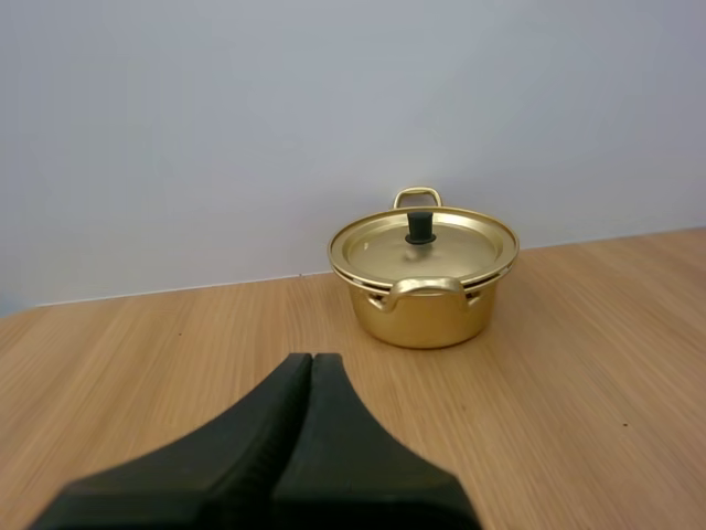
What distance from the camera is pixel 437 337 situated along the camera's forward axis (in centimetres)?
35.5

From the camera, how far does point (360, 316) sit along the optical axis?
15.31 inches

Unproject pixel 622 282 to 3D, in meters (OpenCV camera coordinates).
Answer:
(0.271, 0.019, 0.440)

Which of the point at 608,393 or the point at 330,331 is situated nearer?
the point at 608,393

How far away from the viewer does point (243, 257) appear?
0.493 meters

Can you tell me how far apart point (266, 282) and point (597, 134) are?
1.345 feet

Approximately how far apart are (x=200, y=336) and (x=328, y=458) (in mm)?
384

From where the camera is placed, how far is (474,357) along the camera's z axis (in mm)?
356

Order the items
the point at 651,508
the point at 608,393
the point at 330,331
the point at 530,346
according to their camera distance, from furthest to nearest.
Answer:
the point at 330,331, the point at 530,346, the point at 608,393, the point at 651,508

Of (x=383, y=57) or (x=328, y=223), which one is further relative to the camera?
(x=328, y=223)

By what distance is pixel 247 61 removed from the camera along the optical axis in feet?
1.324

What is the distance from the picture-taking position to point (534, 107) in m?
0.452

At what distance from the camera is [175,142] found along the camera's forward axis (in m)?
0.430

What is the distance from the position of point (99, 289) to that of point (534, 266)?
1.642 ft

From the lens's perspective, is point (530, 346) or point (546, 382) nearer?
point (546, 382)

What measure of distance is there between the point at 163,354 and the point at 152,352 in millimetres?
14

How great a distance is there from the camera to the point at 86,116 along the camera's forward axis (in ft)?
1.348

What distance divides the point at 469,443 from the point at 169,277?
1.237 ft

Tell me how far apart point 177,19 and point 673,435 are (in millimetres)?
504

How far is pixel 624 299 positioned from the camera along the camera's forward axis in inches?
16.25

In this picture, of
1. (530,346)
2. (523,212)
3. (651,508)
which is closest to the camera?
(651,508)

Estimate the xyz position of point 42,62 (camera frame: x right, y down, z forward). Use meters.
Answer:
(-0.289, -0.183, 0.386)

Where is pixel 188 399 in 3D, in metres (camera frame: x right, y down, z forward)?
(-0.137, 0.107, 0.338)
